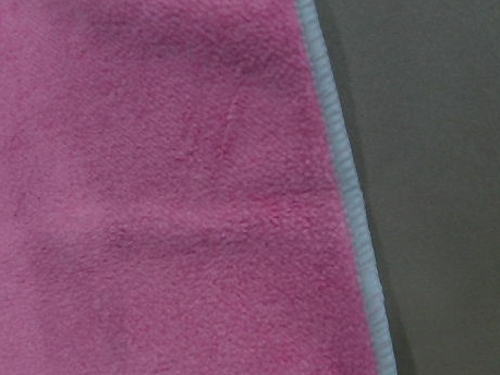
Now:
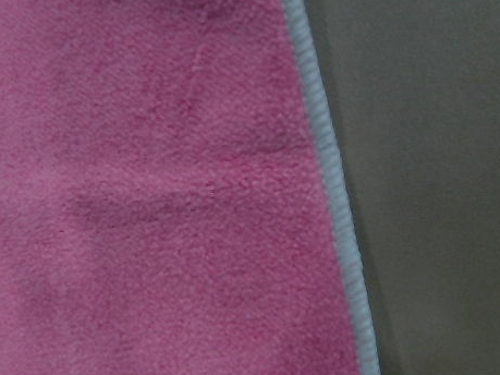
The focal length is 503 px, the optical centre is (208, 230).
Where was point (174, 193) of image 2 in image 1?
[210, 229]
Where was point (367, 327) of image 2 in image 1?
[388, 353]
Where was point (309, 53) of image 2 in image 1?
[335, 107]
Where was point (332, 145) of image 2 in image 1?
[356, 188]
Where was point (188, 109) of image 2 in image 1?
[224, 153]
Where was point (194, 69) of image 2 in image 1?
[229, 117]
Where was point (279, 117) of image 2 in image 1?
[307, 162]
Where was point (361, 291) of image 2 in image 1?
[382, 320]
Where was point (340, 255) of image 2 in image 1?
[363, 287]
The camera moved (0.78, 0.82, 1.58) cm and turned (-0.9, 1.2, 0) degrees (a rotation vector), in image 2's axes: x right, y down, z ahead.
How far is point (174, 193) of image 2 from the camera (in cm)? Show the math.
In image 1: (210, 229)
Lens distortion: small
Without the rotation = (210, 229) rotated by (0.9, -1.2, 0) degrees = (199, 221)
Shift in y = 221 - 193 = 28 px
Pixels from centre = 221 - 230 = -9 px
Depth = (focal length × move down - pixels from centre × move ahead) / shift = (503 × 0.82 - (-9) × 1.58) / 28 = (412.46 - (-14.22)) / 28 = 426.68 / 28 = 15.2 cm
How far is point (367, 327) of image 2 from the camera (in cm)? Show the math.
In image 1: (388, 353)
Lens distortion: small
Without the rotation = (388, 353) rotated by (0.9, -1.2, 0) degrees = (376, 344)
Shift in y = 344 - 327 = 17 px
Pixels from centre = 344 - 230 = 114 px
Depth = (focal length × move down - pixels from centre × move ahead) / shift = (503 × 0.82 - 114 × 1.58) / 17 = (412.46 - 180.12) / 17 = 232.34 / 17 = 13.7 cm
